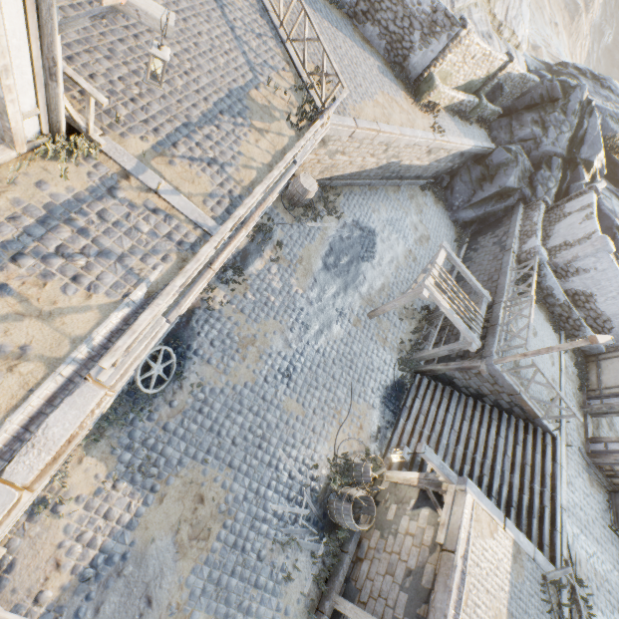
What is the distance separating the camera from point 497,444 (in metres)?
11.7

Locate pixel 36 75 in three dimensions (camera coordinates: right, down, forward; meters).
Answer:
(-4.02, -3.45, 4.62)

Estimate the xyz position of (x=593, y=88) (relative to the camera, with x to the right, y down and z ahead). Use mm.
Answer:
(21289, -16610, 23914)

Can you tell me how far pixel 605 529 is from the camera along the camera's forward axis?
11.6 m

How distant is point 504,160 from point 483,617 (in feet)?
71.8

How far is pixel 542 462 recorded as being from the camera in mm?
11415

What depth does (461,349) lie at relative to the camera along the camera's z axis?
12.1m

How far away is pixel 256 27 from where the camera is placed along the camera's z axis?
10611mm

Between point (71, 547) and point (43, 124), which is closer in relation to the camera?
point (43, 124)

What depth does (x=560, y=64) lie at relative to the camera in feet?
89.9

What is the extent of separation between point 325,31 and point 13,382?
53.4 ft

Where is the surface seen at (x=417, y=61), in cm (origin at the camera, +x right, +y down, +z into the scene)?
(527, -1218, 1555)

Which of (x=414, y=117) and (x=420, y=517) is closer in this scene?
(x=420, y=517)

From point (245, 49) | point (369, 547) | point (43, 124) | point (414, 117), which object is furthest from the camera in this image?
point (414, 117)

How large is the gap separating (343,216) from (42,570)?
14528 mm

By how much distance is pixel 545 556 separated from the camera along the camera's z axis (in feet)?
31.1

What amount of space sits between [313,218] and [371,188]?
550 centimetres

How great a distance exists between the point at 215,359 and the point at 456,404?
963 cm

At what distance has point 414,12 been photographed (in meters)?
14.3

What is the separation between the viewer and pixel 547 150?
757 inches

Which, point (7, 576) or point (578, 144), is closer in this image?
point (7, 576)

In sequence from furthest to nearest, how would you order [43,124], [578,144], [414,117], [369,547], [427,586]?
[578,144] > [414,117] > [369,547] > [427,586] > [43,124]

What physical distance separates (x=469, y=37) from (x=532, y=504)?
19556 mm
